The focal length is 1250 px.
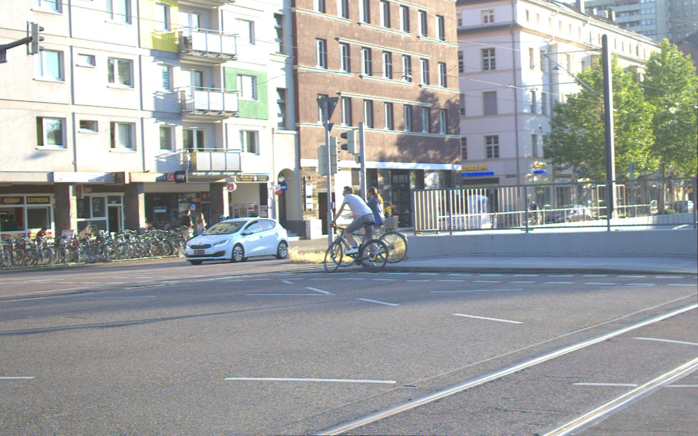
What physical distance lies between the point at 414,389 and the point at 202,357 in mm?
2834

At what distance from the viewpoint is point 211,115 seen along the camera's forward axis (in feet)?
195

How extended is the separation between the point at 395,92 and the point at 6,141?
105ft

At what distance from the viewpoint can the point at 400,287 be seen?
2084 centimetres

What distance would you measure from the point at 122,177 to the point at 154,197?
2.54 metres

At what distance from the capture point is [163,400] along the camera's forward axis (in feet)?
31.9

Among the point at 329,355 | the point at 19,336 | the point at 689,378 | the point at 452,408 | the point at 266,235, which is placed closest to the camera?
the point at 452,408

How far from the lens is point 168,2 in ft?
189

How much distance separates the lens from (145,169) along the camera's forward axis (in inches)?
2188

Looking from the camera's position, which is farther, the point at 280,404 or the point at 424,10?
the point at 424,10

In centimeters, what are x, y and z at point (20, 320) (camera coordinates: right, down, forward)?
(-436, 142, 1666)

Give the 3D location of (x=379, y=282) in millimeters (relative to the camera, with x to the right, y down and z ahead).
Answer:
(584, 1227, 22366)

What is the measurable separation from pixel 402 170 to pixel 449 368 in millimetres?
68747

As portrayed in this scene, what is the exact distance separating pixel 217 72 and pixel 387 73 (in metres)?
16.4

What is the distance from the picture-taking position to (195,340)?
45.3 feet

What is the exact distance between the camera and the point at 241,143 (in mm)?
61863

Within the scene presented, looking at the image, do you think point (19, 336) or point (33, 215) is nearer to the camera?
point (19, 336)

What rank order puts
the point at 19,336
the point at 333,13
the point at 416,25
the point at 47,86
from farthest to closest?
the point at 416,25
the point at 333,13
the point at 47,86
the point at 19,336

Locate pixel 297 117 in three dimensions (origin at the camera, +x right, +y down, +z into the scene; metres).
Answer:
(-2.62, -5.15, 67.14)

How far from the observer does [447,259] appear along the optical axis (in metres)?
27.6

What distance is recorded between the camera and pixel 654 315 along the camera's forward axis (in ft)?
51.8

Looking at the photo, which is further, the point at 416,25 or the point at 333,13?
the point at 416,25

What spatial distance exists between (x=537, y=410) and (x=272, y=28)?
56805 millimetres
